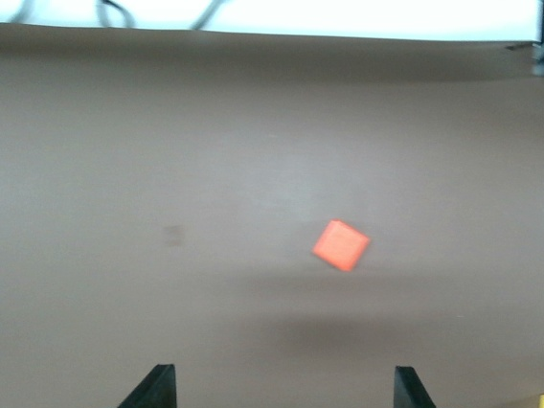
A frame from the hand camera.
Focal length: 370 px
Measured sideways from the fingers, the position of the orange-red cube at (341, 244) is 4.9 cm right.
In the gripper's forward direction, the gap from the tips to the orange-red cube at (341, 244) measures 30.0 cm.
